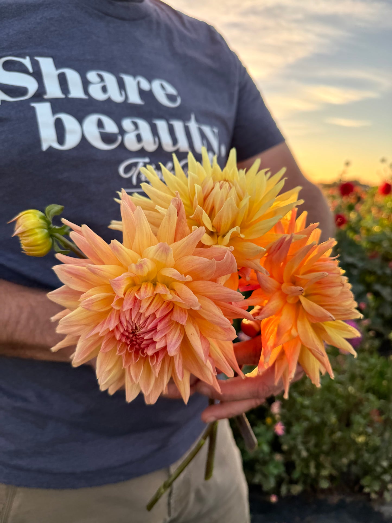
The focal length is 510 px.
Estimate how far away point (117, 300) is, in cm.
44.0
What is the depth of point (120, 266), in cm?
44.7
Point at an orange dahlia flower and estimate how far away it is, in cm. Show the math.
Pixel: (148, 304)
Endpoints: (65, 221), (219, 389)
Span in pixels = √((219 - 65)² + (389 - 221)²) = 228 px
Actual span ≈ 20.0 cm
Distance = focal length × actual span / span in pixels = 510 × 20.0 / 228 = 44.7 cm
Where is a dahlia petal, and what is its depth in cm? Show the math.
Pixel: (214, 291)
Endpoints: (187, 284), (243, 298)
Span in pixels = √((243 - 187)² + (298 - 284)²) = 58 px
Actual span ≈ 5.0 cm
Distance = focal length × actual span / span in pixels = 510 × 5.0 / 58 = 44.0 cm
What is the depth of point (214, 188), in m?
0.462
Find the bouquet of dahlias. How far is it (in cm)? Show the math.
Pixel: (197, 285)
Endpoints: (27, 253), (349, 285)
Span in pixels = √((349 - 27)² + (285 - 253)²) = 324 px
Actual span ≈ 29.5 cm
Distance = focal length × actual span / span in pixels = 510 × 29.5 / 324 = 46.4 cm
